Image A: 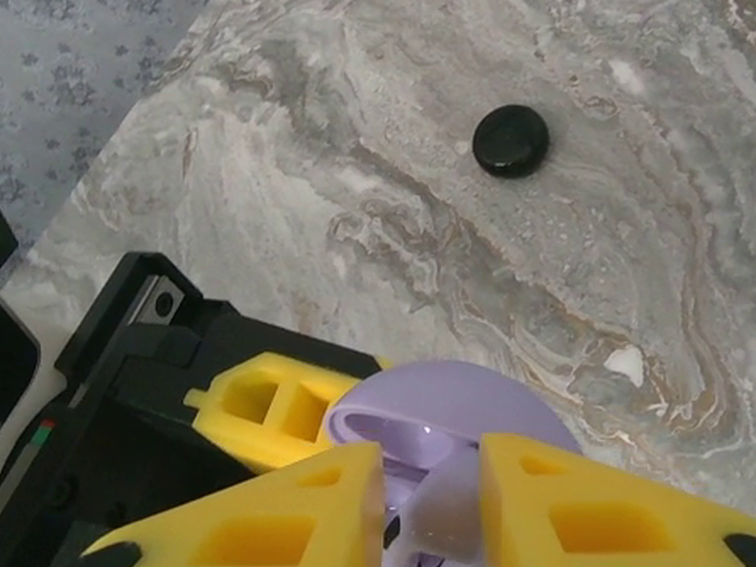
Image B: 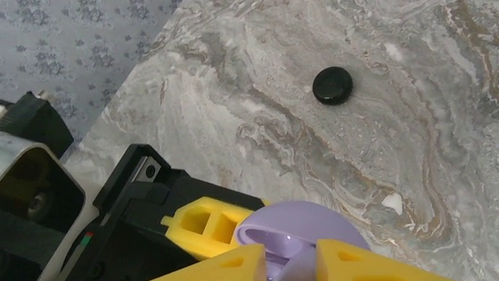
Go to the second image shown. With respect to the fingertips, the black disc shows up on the right side of the frame.
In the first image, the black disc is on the right.
